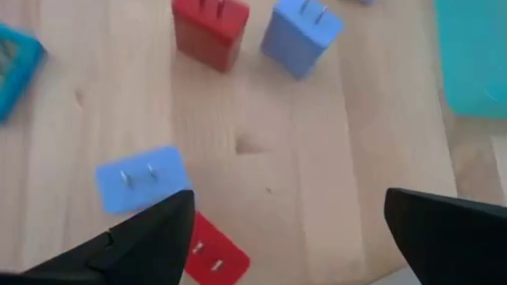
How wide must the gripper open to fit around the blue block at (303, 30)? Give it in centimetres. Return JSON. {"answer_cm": 4.3}
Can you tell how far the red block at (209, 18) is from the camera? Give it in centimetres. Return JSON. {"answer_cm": 20.6}
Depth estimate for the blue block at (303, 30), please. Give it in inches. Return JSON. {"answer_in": 8.6}
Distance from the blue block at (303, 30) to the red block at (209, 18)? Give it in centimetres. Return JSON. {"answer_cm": 6.2}
